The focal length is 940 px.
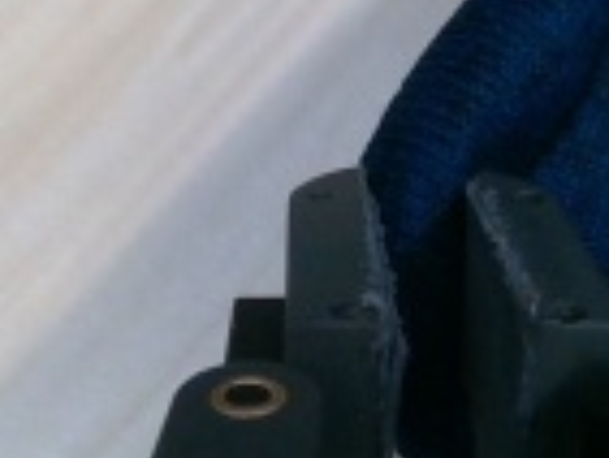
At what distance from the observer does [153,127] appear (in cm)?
25.2

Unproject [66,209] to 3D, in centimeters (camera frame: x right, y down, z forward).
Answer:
(-6.1, -0.5, 24.4)

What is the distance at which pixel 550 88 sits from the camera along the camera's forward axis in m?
0.098

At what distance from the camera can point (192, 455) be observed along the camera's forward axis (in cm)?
6.6

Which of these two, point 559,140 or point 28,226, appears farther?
point 28,226

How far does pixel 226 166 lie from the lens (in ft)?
0.811

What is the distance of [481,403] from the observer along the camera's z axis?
8.8 centimetres

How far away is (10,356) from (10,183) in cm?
4.6

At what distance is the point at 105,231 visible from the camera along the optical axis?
0.792 feet

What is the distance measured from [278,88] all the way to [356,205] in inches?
6.44

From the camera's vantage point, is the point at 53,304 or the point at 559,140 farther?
the point at 53,304

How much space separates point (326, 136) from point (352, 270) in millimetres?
166

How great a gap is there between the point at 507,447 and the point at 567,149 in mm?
35

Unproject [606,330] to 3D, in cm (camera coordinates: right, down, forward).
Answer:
(2.4, 0.8, 7.3)

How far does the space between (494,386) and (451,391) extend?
0.053 feet

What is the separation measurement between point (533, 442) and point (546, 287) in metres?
0.013

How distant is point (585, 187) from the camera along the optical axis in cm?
9.7

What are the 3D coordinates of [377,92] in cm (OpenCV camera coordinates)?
(2.0, -3.7, 25.4)

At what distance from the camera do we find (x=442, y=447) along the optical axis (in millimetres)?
100

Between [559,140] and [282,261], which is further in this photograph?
[282,261]

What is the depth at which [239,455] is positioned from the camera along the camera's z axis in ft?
0.216
